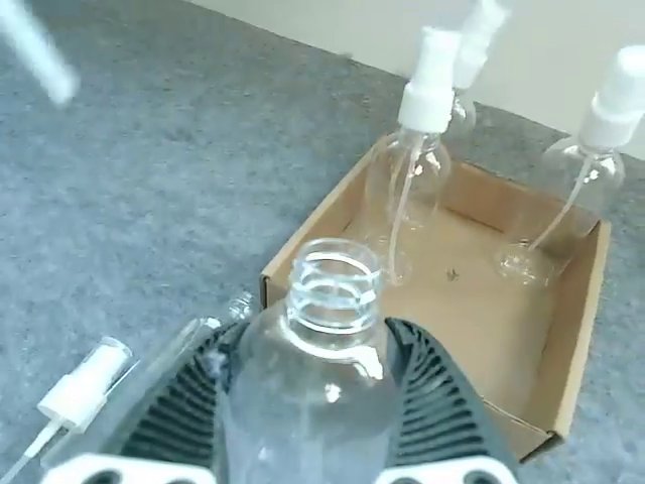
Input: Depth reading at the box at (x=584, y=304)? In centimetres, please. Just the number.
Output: 23.4
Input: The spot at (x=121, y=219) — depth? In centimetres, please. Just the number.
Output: 29.8
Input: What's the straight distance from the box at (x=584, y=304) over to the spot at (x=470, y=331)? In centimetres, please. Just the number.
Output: 6.1
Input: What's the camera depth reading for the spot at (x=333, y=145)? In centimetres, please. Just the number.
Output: 37.0
